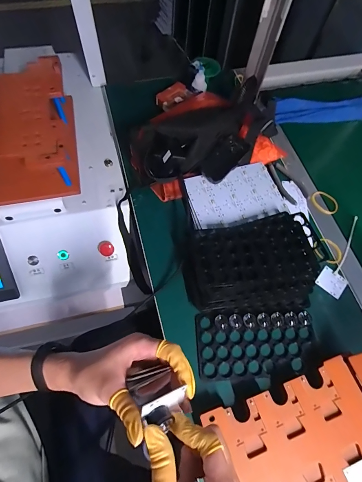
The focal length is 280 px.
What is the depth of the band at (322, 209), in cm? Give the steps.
Endpoints: (311, 194), (337, 212)
Physical size ≈ 6.6 cm
Apparent size = √((337 − 311)² + (212 − 194)²) = 32 px
Distance from the camera = focal length × physical size ÷ apparent size = 280 × 6.6 ÷ 32 = 57.8 cm
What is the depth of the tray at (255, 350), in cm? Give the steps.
Endpoints: (196, 348), (313, 344)
Physical size ≈ 19.2 cm
Apparent size = √((313 − 196)² + (348 − 344)²) = 117 px
Distance from the camera = focal length × physical size ÷ apparent size = 280 × 19.2 ÷ 117 = 45.9 cm
